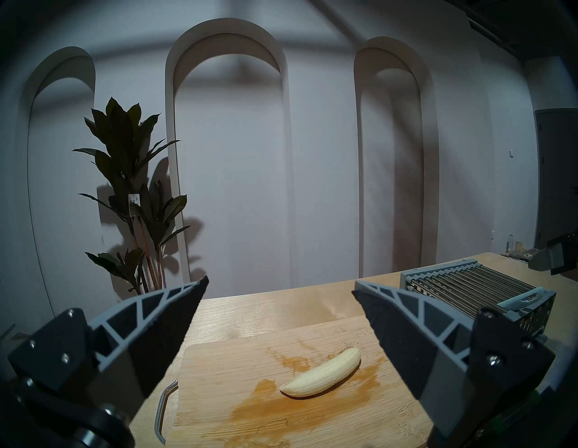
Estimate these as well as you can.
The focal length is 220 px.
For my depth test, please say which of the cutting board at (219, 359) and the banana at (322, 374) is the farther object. the cutting board
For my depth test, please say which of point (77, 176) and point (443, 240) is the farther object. point (443, 240)
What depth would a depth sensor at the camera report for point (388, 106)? 1.79 m
